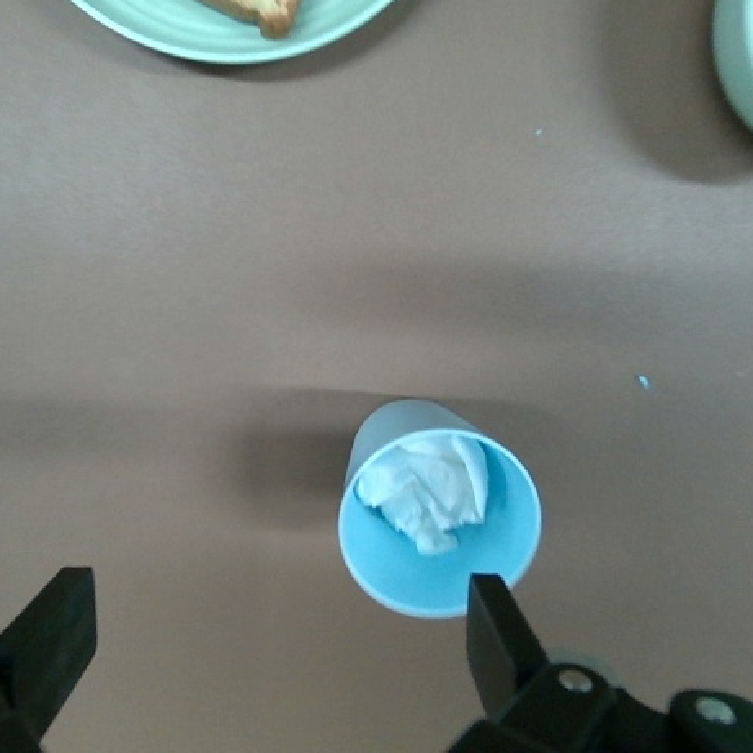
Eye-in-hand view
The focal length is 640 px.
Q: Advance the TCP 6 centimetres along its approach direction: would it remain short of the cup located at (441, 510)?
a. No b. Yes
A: b
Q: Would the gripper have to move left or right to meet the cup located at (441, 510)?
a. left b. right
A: b
